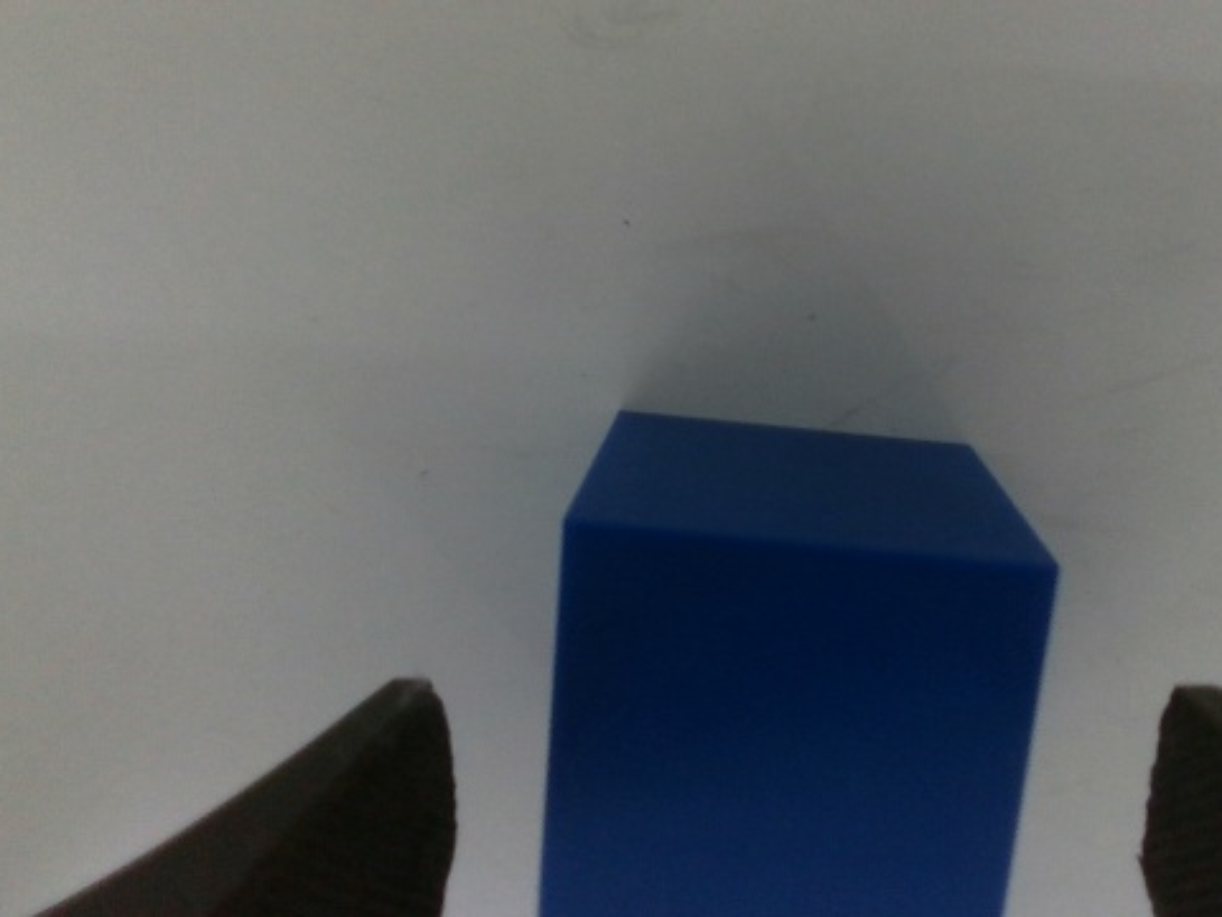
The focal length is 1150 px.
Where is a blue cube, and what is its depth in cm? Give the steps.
Pixel: (810, 571)
Endpoints: (556, 662), (1036, 695)
Span in pixels = √((1036 − 556)² + (695 − 662)²) = 481 px
True span ≈ 5.0 cm
Distance from the camera = focal length × true span ÷ span in pixels = 1150 × 5.0 ÷ 481 = 12.0 cm
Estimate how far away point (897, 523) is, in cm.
12.3
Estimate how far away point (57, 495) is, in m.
0.165
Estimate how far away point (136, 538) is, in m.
0.167
